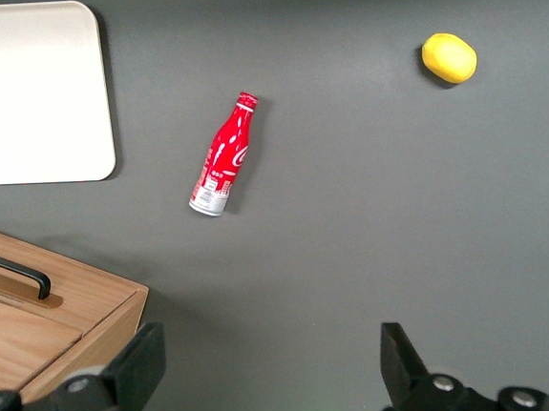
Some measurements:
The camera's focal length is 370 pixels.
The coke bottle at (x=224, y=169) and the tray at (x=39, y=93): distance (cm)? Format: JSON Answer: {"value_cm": 31.9}
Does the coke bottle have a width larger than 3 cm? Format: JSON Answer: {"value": true}
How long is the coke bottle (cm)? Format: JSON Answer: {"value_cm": 19.4}
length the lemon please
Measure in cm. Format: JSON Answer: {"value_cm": 8.2}
